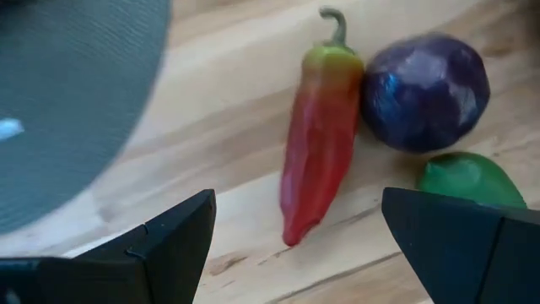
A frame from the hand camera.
Q1. Do you need to move left to be aligned with the red pepper at (x=316, y=144)?
Options: No | Yes
A1. No

Q2. The purple ball at (x=424, y=91), left or right of the fingertips, and how much?
Options: left 63 millimeters | right 63 millimeters
A2. right 63 millimeters

Q3. In the wrist-mounted camera's frame, is an up or a down shift needed to point at the purple ball at (x=424, y=91)?
Options: down | up
A3. up

Q4. find the forward offset of the red pepper at (x=316, y=144) from the fingertips along the gripper's pointing direction
Options: 31 millimeters | 101 millimeters | 56 millimeters
A4. 56 millimeters

Q5. How far in front of the tool tip does the purple ball at (x=424, y=91) sit along the gripper's pointing direction, ignoring sideways offset?
Options: 21 millimeters | 40 millimeters
A5. 40 millimeters

